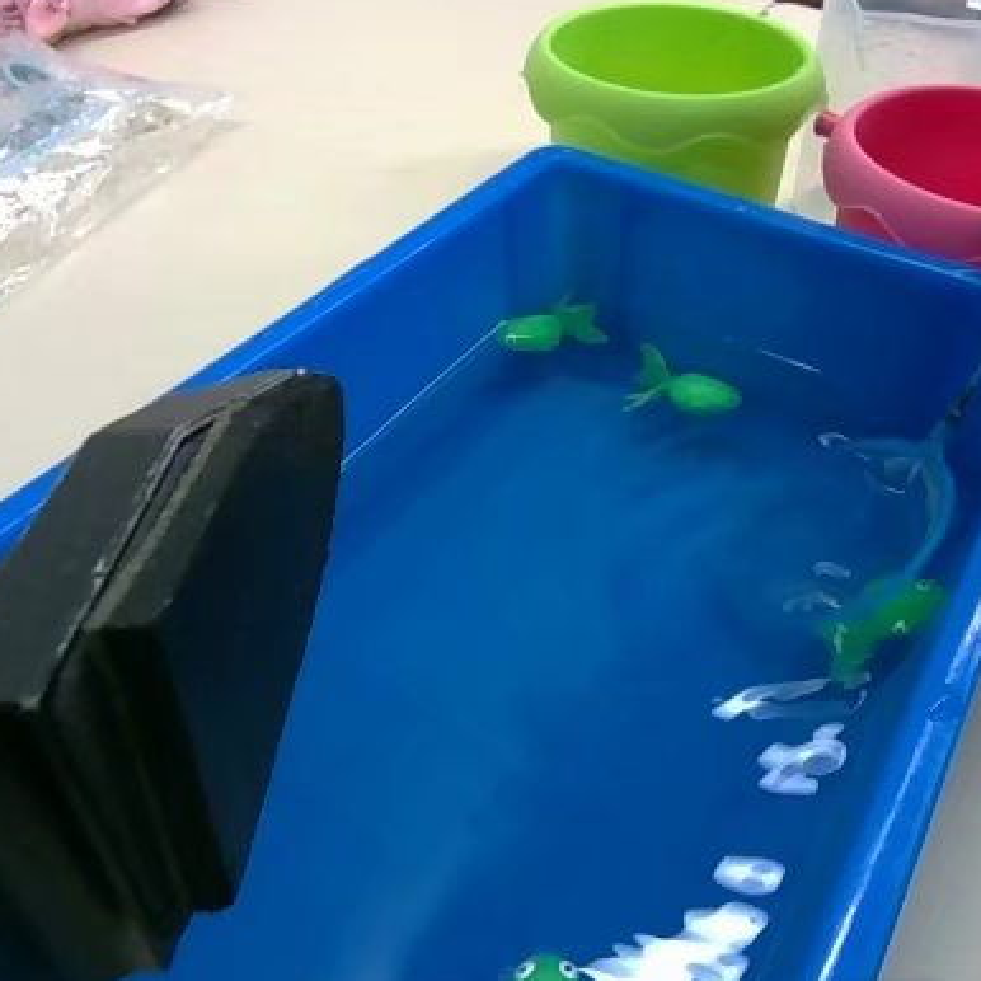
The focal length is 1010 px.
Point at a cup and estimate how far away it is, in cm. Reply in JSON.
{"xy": [684, 69], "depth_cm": 43.4}
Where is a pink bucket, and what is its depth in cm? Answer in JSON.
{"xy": [933, 166], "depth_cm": 38.6}
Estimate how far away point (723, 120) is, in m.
0.357
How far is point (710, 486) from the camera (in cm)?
31.0
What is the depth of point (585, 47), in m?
0.411
